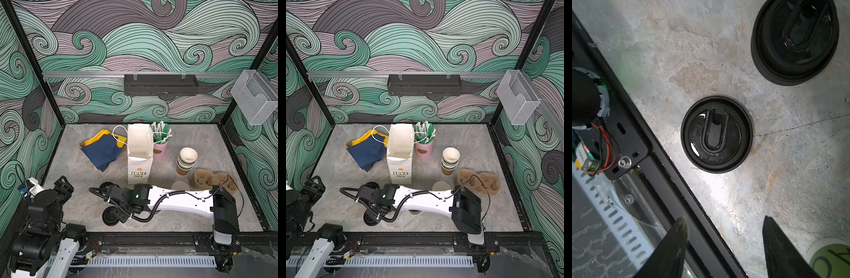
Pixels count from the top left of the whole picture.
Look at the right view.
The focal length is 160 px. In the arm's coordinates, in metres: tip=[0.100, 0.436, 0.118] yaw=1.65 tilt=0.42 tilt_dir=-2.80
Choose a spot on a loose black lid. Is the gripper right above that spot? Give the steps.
Loose black lid: at (716, 135)
Going straight down, the gripper lands at: (732, 173)
Offset right in the picture ≈ -0.017 m
Offset up in the picture ≈ 0.048 m
Picture right, in the arm's axes = (cos(yaw), sin(yaw)) = (cos(1.65), sin(1.65)) = (-0.079, 0.997)
Picture up, in the arm's axes = (-sin(yaw), cos(yaw)) = (-0.997, -0.079)
Move = offset right × picture right + offset up × picture up = -0.017 × (-0.079, 0.997) + 0.048 × (-0.997, -0.079) = (-0.047, -0.021) m
Goal = tip + move = (0.100, 0.436) + (-0.047, -0.021) = (0.053, 0.415) m
Distance to move = √((-0.047)² + (-0.021)²) = 0.051 m
Lined up (within 0.02 m)? 0.051 ≥ 0.02, so no
